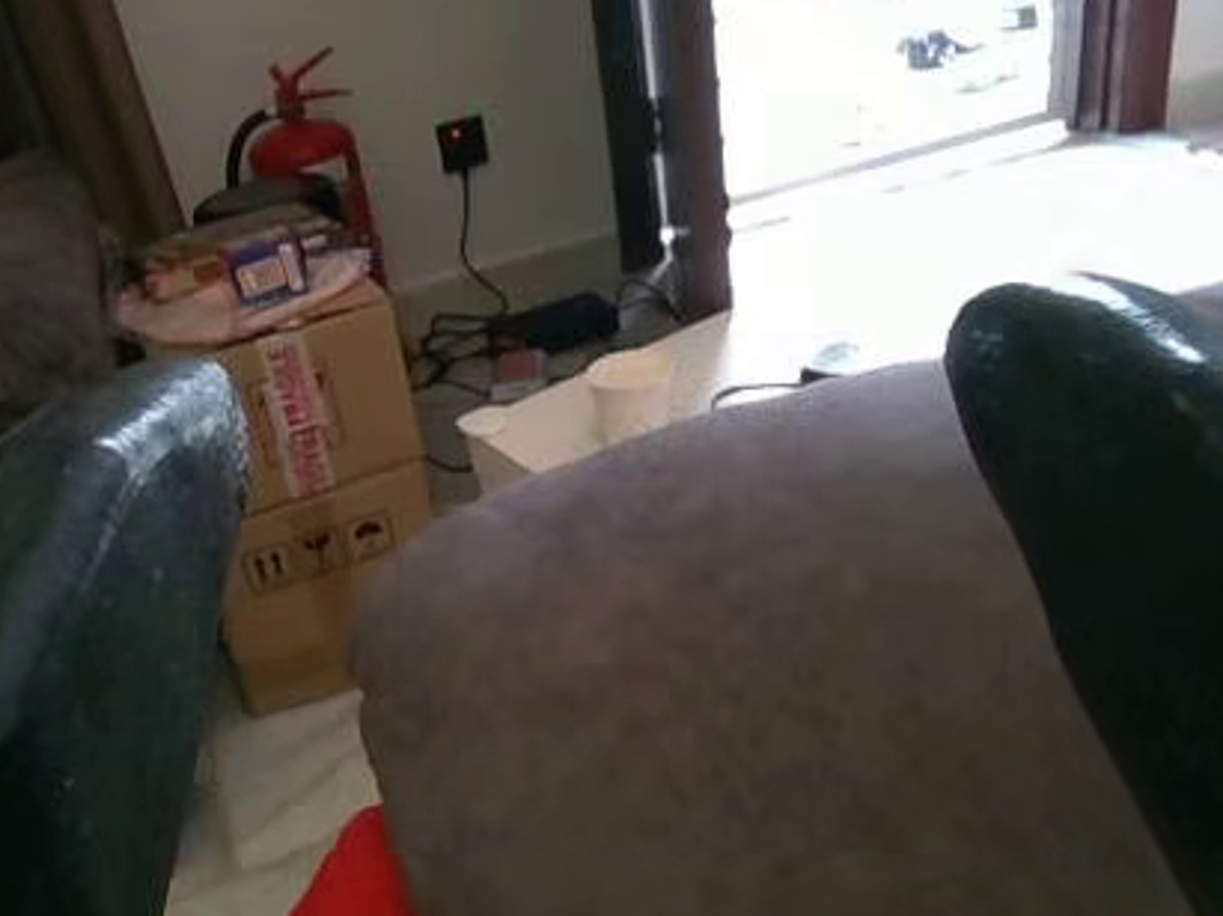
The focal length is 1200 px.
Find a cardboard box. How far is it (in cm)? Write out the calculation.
Position in the image: (322, 388)
Edges: (303, 327), (339, 484)
Size in the image = sqrt((339 - 303)**2 + (484 - 327)**2) = 161 px
True size ~ 15.9 cm
Distance = focal length * true size / size in the image = 1200 * 15.9 / 161 = 118.5 cm
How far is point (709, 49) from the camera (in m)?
1.038
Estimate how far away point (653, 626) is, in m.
0.419
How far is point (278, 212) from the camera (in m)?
1.304
